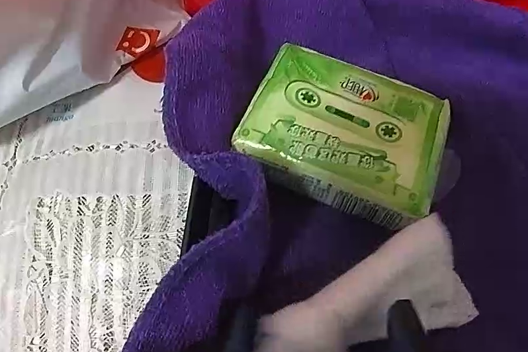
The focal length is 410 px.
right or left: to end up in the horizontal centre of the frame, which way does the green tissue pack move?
left

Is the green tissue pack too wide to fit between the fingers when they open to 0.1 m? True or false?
False.

